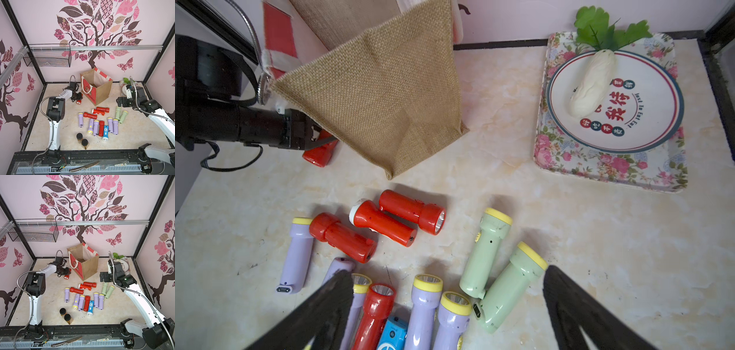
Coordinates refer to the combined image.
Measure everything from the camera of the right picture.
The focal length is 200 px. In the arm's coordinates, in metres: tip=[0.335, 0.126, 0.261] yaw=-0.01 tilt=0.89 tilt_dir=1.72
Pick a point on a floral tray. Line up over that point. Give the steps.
Floral tray: at (608, 174)
Going straight down, the gripper lands at: (477, 266)
Gap right in the picture ≈ 0.225 m
Gap up in the picture ≈ 0.132 m
Picture right, in the arm's axes = (cos(yaw), sin(yaw)) = (cos(-0.01), sin(-0.01)) = (1.000, -0.010)
Picture up, in the arm's axes = (-sin(yaw), cos(yaw)) = (0.010, 1.000)
Move = gap right × picture right + gap up × picture up = 0.225 × (1.000, -0.010) + 0.132 × (0.010, 1.000) = (0.226, 0.130) m
Goal = tip + move = (0.335, 0.126) + (0.226, 0.130) = (0.561, 0.256) m
Distance to move = √(0.226² + 0.130²) = 0.261 m
Already lined up (within 0.02 m)? 0.261 ≥ 0.02, so no
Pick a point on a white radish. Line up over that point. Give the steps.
White radish: at (593, 88)
Going straight down, the gripper lands at: (477, 266)
Gap right in the picture ≈ 0.207 m
Gap up in the picture ≈ 0.253 m
Picture right, in the arm's axes = (cos(yaw), sin(yaw)) = (cos(-0.01), sin(-0.01)) = (1.000, -0.010)
Picture up, in the arm's axes = (-sin(yaw), cos(yaw)) = (0.010, 1.000)
Move = gap right × picture right + gap up × picture up = 0.207 × (1.000, -0.010) + 0.253 × (0.010, 1.000) = (0.210, 0.251) m
Goal = tip + move = (0.335, 0.126) + (0.210, 0.251) = (0.545, 0.377) m
Distance to move = √(0.210² + 0.251²) = 0.327 m
Already lined up (within 0.02 m)? 0.327 ≥ 0.02, so no
